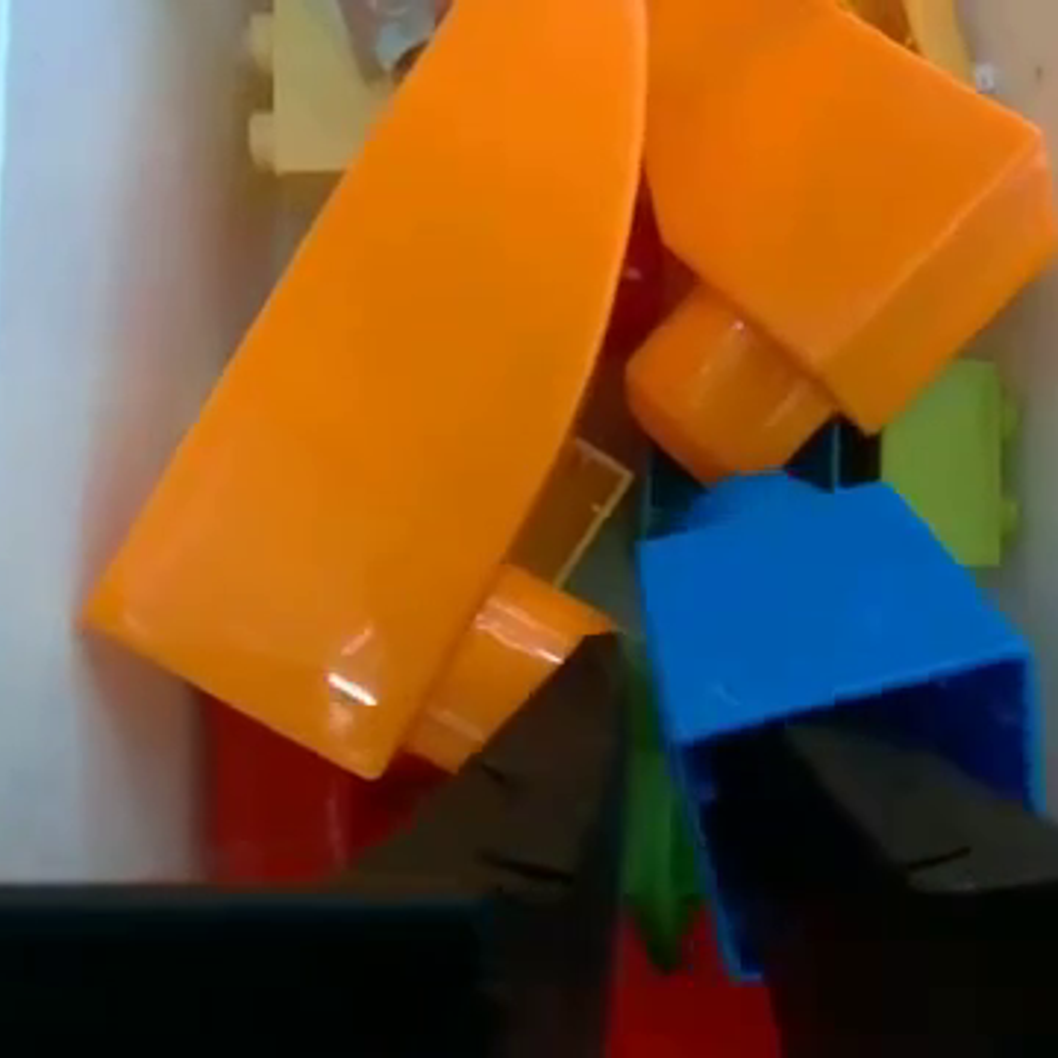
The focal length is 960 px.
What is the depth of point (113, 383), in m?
0.123
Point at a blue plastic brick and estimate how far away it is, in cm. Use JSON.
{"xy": [818, 615], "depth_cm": 8.8}
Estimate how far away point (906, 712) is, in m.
0.084
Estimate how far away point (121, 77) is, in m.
0.124
